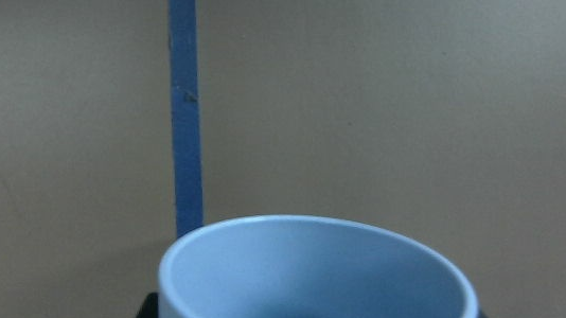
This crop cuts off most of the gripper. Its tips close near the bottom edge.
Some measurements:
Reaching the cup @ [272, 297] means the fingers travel 0.9 cm to the left, 0.3 cm up and 0.1 cm back.
